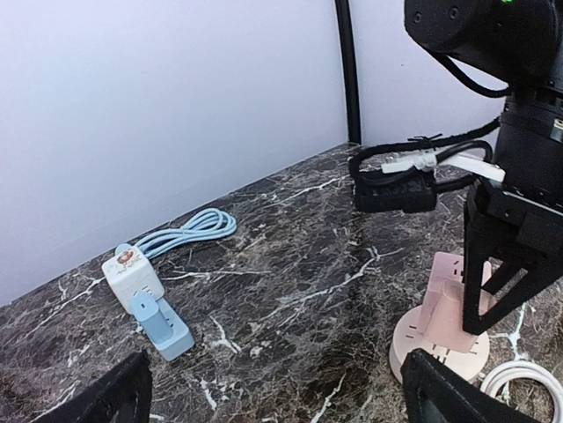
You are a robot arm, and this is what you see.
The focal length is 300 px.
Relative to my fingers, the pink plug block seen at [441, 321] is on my right.
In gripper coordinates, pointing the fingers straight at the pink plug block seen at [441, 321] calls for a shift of 0.114 m right and 0.056 m down.
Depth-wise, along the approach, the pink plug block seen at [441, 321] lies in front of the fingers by 0.072 m.
